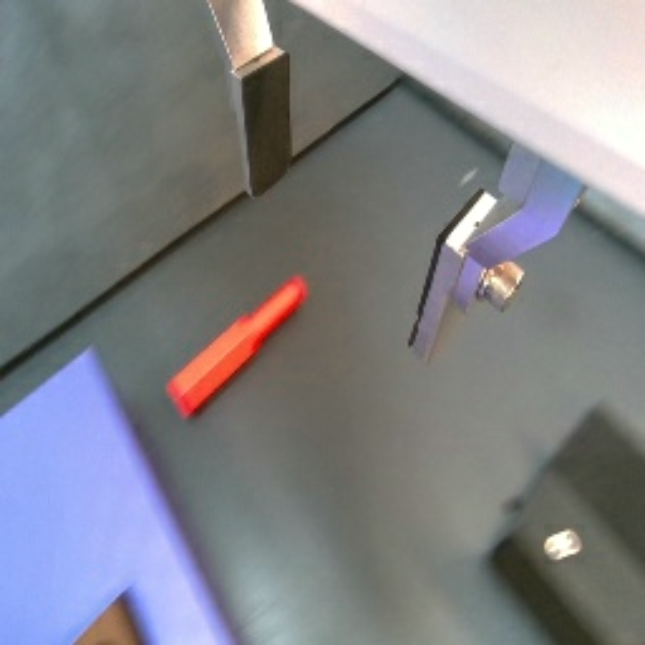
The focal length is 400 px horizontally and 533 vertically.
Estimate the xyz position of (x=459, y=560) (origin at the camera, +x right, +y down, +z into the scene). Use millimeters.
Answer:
(80, 98, 217)

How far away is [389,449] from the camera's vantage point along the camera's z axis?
246 mm

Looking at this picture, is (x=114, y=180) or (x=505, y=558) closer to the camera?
(x=505, y=558)

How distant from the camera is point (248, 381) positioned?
26.9 centimetres

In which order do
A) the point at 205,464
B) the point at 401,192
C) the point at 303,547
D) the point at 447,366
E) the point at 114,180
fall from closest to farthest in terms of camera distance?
the point at 303,547
the point at 205,464
the point at 447,366
the point at 114,180
the point at 401,192

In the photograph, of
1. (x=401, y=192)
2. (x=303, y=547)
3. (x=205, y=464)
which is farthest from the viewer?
(x=401, y=192)

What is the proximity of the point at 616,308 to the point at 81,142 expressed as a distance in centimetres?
40.1

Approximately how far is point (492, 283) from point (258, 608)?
175 millimetres

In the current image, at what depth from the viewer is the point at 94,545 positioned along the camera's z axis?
0.173m

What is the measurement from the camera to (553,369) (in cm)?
26.9

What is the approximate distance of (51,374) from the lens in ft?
0.898

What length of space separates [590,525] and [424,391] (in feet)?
0.346

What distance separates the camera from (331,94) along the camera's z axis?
375mm

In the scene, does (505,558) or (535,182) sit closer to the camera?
(535,182)

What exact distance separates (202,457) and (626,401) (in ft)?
0.906

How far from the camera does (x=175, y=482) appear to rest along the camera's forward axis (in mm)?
240

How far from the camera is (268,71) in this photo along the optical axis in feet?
0.505

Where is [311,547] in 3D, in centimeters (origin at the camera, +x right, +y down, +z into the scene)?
(-0.2, 9.4, 22.2)

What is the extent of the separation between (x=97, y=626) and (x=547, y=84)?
18.9cm

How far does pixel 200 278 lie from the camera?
309mm

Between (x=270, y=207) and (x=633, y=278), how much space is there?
29.1 cm

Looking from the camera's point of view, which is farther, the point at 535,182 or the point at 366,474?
the point at 366,474

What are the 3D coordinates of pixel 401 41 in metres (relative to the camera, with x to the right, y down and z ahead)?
(0.017, -0.041, 0.075)
